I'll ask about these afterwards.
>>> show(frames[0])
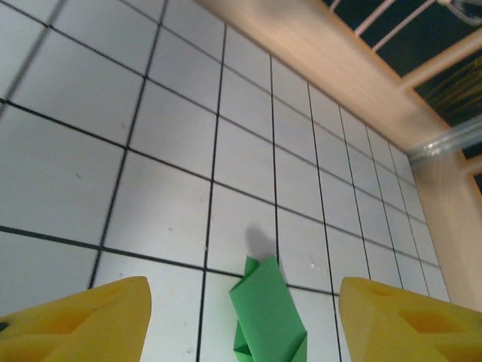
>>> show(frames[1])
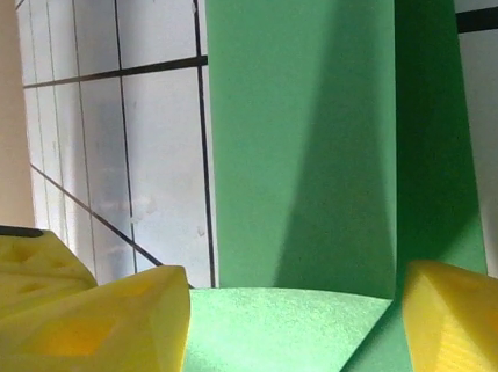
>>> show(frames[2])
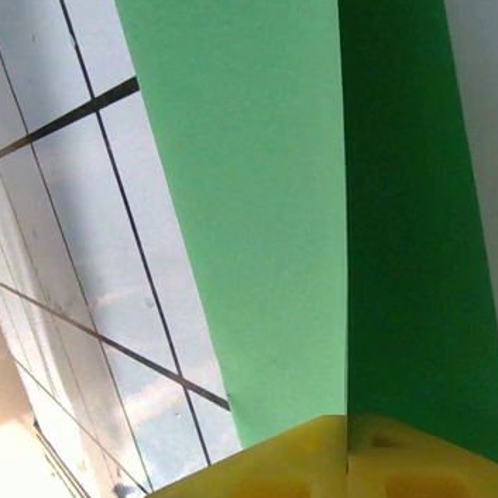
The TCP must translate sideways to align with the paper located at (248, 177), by 2.0 cm to the left.
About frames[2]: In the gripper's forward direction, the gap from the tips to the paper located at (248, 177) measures 4.3 cm.
